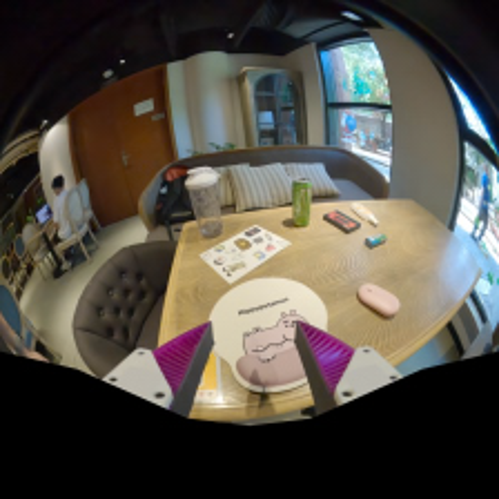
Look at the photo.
Looking at the picture, what's the actual width of the tall cup? 7.7 cm
Need depth of the printed paper sheet from the camera. 53.0 cm
Which of the tall cup or the pink mouse is the shorter distance from the camera? the pink mouse
How far off is the green can from whoever took this picture? 56.1 cm
